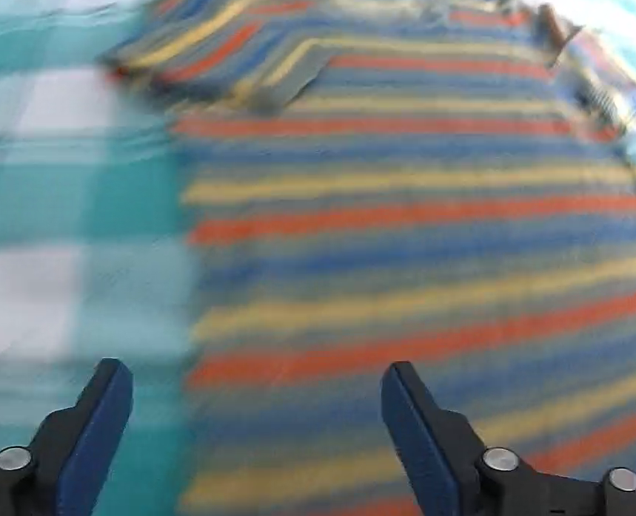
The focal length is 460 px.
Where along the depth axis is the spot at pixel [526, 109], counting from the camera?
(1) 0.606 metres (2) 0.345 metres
(2)
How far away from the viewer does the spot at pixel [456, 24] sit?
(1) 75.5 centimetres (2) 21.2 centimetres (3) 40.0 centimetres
(3)
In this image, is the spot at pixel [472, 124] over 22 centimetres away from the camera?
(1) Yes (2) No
(1)
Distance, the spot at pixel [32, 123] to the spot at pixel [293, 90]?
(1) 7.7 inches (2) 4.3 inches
(1)
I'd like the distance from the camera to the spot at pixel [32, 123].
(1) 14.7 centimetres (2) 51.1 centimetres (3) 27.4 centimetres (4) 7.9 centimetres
(3)
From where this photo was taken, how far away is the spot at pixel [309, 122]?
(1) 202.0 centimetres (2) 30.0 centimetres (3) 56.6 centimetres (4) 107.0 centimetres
(2)
